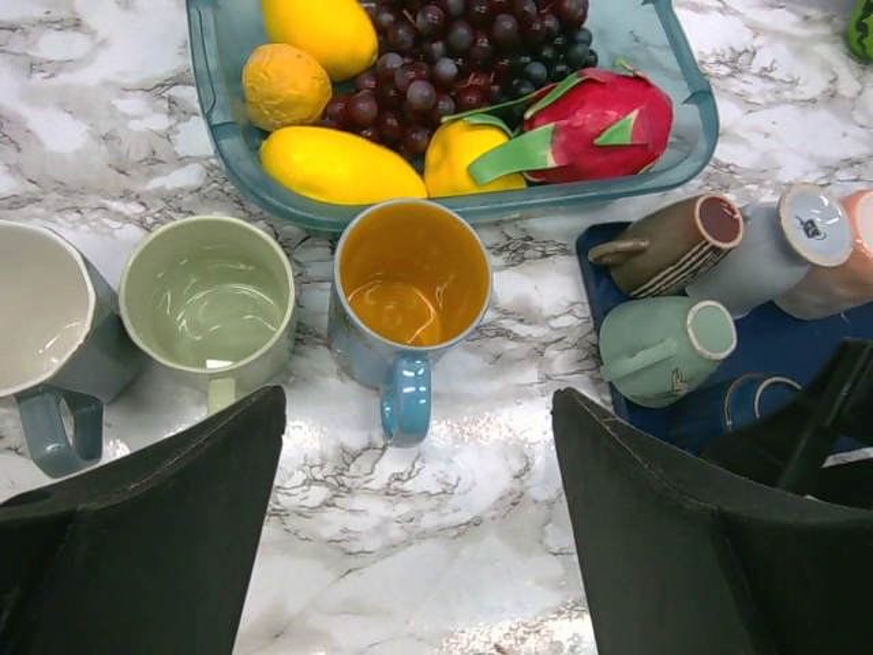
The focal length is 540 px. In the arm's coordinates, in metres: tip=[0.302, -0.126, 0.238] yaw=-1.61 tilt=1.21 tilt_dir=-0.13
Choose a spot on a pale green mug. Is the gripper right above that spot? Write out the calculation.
Pale green mug: pixel (208, 299)
Spot straight below the gripper: (351, 467)
Error right in the picture ≈ -0.102 m
Error up in the picture ≈ 0.108 m
Picture right, in the arm's axes = (cos(yaw), sin(yaw)) = (cos(-1.61), sin(-1.61)) = (-0.039, -0.999)
Picture up, in the arm's axes = (-sin(yaw), cos(yaw)) = (0.999, -0.039)
Move = error right * picture right + error up * picture up = -0.102 * (-0.039, -0.999) + 0.108 * (0.999, -0.039) = (0.112, 0.098) m
Goal = tip + move = (0.302, -0.126) + (0.112, 0.098) = (0.414, -0.028) m
Distance to move = sqrt(0.112^2 + 0.098^2) = 0.149 m
Lined up (within 0.02 m)? 0.149 >= 0.02, so no
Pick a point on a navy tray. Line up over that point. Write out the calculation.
Navy tray: pixel (778, 344)
Spot straight below the gripper: (351, 467)
Error right in the picture ≈ 0.361 m
Error up in the picture ≈ 0.107 m
Picture right, in the arm's axes = (cos(yaw), sin(yaw)) = (cos(-1.61), sin(-1.61)) = (-0.039, -0.999)
Picture up, in the arm's axes = (-sin(yaw), cos(yaw)) = (0.999, -0.039)
Move = error right * picture right + error up * picture up = 0.361 * (-0.039, -0.999) + 0.107 * (0.999, -0.039) = (0.093, -0.365) m
Goal = tip + move = (0.302, -0.126) + (0.093, -0.365) = (0.395, -0.491) m
Distance to move = sqrt(0.093^2 + (-0.365)^2) = 0.377 m
Lined up to begin with (within 0.02 m)? 0.377 >= 0.02, so no
